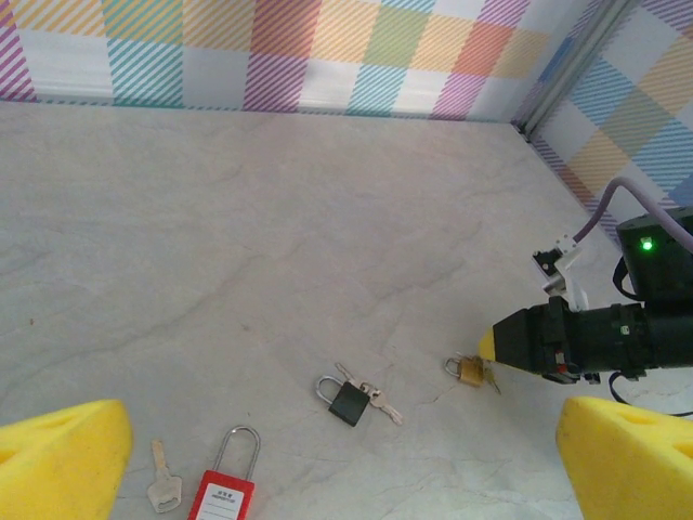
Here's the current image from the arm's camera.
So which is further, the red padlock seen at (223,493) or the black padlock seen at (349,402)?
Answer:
The black padlock, I'd say.
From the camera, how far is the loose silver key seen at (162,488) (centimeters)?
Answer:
Somewhere near 31.4 cm.
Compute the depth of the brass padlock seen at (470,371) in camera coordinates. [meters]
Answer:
Around 0.447 m.
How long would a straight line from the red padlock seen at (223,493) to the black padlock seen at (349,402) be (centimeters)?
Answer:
My estimate is 12.9 cm.
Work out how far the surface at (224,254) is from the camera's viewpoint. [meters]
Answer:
0.460 m, roughly.
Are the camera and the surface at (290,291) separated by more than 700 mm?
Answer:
Nope
